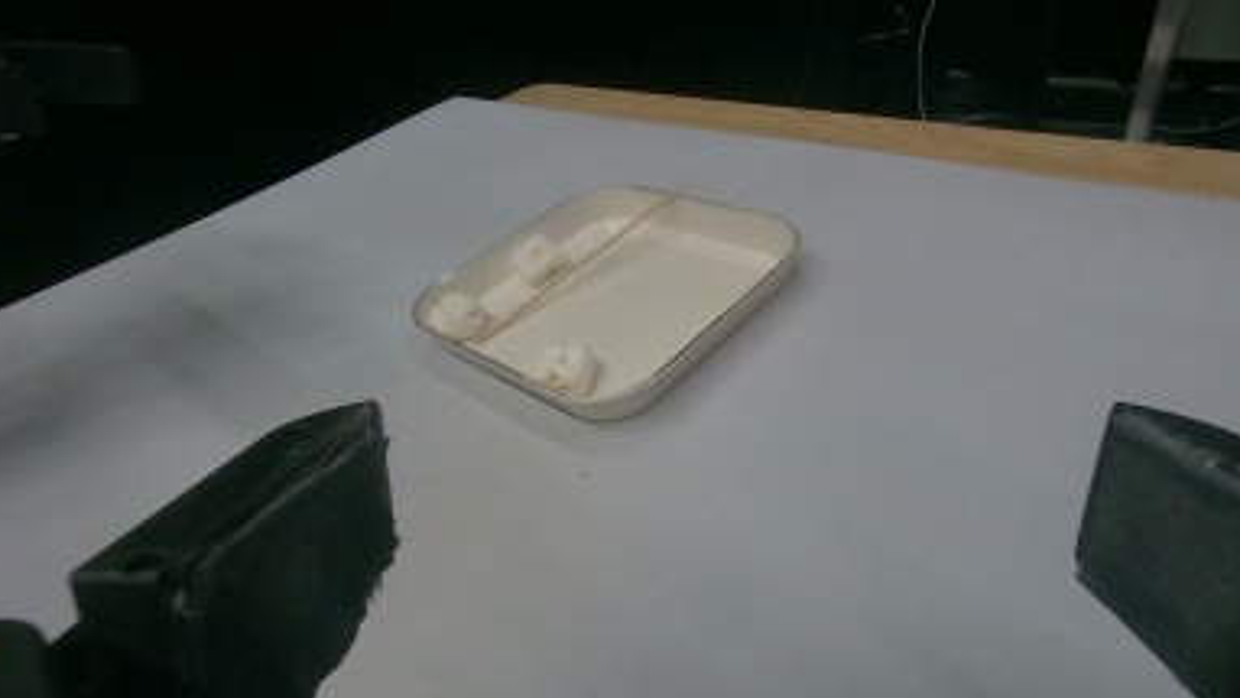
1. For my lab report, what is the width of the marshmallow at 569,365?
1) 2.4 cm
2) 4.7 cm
1
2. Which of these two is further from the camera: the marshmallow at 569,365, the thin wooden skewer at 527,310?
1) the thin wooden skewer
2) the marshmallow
1
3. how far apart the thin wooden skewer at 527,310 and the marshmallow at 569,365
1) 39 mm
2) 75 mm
2
